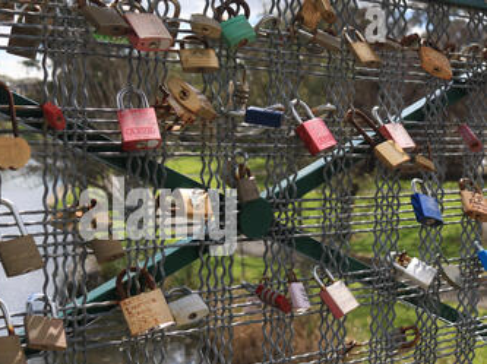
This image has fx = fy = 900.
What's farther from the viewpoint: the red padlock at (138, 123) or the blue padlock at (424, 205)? The blue padlock.
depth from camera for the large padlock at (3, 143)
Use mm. 802 mm.
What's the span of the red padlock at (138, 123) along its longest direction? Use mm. 61 mm.
